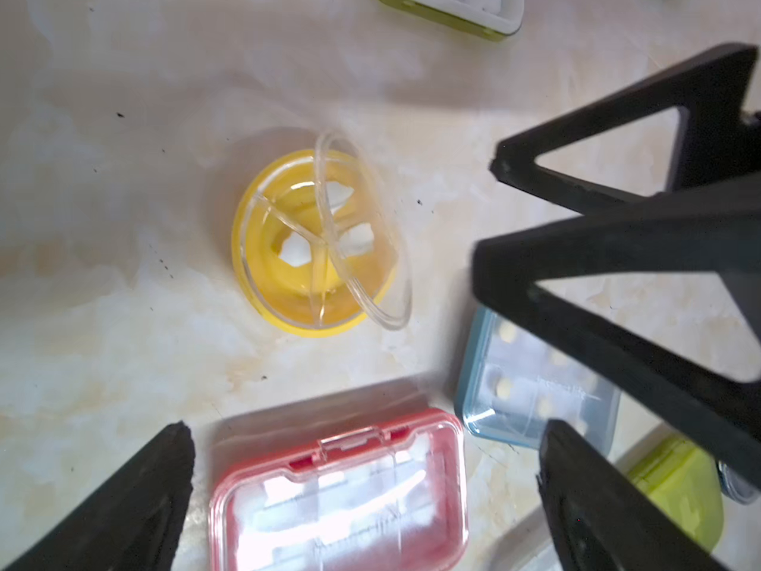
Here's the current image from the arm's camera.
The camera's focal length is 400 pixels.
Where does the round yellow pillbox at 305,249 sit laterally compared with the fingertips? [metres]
0.024 metres to the left

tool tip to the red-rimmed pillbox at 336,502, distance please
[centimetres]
Approximately 10.2 centimetres

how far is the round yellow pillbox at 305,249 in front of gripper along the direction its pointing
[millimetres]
Approximately 94 millimetres

